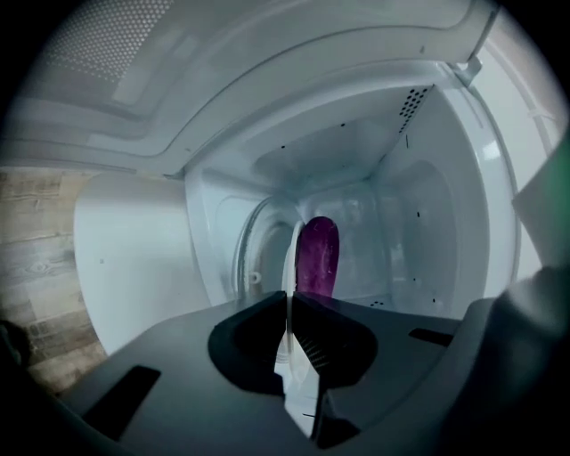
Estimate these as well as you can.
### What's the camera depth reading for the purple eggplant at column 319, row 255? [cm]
12.7

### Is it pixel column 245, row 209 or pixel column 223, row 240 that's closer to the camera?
pixel column 223, row 240

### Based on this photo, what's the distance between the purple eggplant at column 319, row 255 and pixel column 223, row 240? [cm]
9.1

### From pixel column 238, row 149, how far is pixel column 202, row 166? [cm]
3.7

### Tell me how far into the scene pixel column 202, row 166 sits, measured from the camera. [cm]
9.9

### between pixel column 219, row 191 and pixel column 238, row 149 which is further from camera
pixel column 219, row 191

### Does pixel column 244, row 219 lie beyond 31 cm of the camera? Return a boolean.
false

